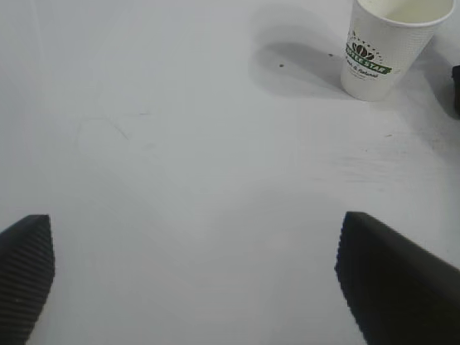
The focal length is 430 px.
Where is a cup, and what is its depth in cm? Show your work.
Pixel: (389, 33)
Edges: (352, 4), (418, 56)
Size in the image = √((418 − 352)² + (56 − 4)²) = 84 px
Real size ≈ 8.0 cm
Distance = focal length × real size ÷ size in the image = 430 × 8.0 ÷ 84 = 41.0 cm
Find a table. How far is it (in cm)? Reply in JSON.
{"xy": [178, 120], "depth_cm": 45.5}
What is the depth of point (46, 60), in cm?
51.2
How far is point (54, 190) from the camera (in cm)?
41.0
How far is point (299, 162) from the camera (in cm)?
42.1
